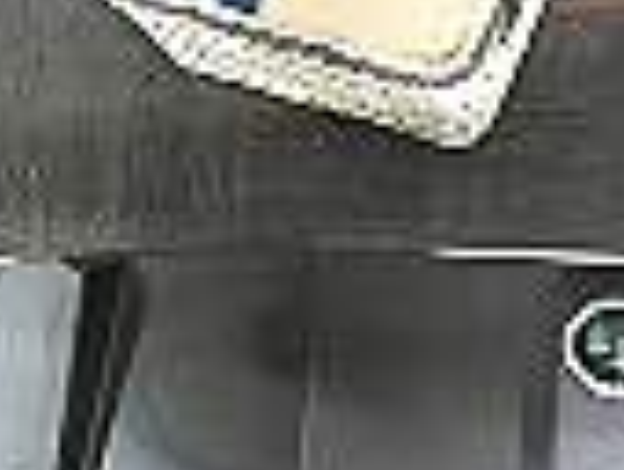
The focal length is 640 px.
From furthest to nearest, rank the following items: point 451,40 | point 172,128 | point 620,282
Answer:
point 172,128, point 451,40, point 620,282

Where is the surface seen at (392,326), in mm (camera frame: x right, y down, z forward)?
(53, 62, 433)

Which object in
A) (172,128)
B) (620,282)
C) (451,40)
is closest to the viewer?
(620,282)

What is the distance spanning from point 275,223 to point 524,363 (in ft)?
1.269

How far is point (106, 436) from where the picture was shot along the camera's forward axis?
47.7 cm

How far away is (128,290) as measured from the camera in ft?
1.698

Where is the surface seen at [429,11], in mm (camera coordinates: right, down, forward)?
(89, -172, 516)

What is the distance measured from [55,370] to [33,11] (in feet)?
2.005

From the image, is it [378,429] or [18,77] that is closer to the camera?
[378,429]

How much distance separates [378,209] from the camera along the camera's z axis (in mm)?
697

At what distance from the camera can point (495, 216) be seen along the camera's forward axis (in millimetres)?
662

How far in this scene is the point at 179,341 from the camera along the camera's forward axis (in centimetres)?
48.8

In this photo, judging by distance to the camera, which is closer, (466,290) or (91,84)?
(466,290)

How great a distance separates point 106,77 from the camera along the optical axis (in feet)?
2.696

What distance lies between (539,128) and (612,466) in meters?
0.382

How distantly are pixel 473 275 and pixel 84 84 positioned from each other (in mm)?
619

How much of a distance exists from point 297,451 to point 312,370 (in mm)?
56

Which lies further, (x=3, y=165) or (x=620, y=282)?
(x=3, y=165)

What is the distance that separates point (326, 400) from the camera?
0.438 metres

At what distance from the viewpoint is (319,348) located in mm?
451

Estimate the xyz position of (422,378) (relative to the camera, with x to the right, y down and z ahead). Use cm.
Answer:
(7.0, 9.2, 41.5)

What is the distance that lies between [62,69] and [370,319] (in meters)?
0.618

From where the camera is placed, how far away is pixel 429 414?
408 millimetres
